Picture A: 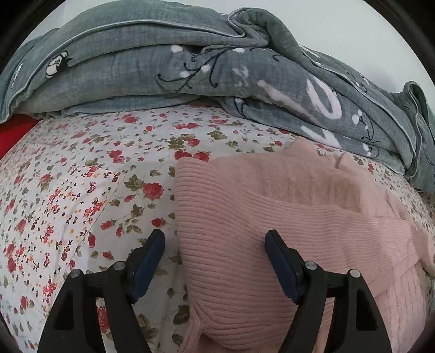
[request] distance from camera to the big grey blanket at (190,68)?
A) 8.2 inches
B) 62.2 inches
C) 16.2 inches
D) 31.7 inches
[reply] A
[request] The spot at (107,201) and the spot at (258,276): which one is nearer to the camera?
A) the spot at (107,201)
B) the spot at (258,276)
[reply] B
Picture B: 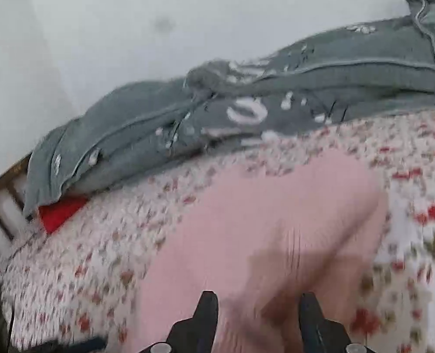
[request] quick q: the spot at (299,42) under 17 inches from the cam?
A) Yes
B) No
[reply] B
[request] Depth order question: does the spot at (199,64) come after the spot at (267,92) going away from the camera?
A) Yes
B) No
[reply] A
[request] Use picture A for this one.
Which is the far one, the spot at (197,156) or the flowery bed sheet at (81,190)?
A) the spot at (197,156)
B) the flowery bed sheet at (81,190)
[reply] A
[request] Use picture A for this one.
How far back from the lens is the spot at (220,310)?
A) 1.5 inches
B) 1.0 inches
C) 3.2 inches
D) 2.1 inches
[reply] C
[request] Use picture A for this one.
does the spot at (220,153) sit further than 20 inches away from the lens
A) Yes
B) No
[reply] B
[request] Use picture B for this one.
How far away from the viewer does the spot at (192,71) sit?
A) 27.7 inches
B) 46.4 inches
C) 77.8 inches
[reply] A
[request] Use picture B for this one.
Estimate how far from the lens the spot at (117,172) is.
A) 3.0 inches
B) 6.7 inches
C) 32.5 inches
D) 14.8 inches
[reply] C
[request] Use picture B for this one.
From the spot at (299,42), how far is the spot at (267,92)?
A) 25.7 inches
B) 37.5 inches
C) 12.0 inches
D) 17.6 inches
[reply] C
